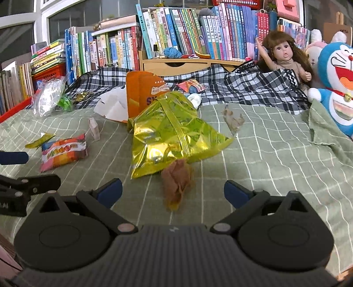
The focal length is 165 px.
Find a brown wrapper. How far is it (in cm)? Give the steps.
Pixel: (176, 182)
Edges: (174, 160), (181, 200)
Apparent span = √((181 − 174)² + (200 − 160)²) = 41 px
Actual span ≈ 4.1 cm
Distance = focal length × actual span / apparent span = 165 × 4.1 / 41 = 16.5 cm
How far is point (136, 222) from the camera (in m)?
0.138
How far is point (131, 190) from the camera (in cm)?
17.0
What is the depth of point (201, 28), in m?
0.504
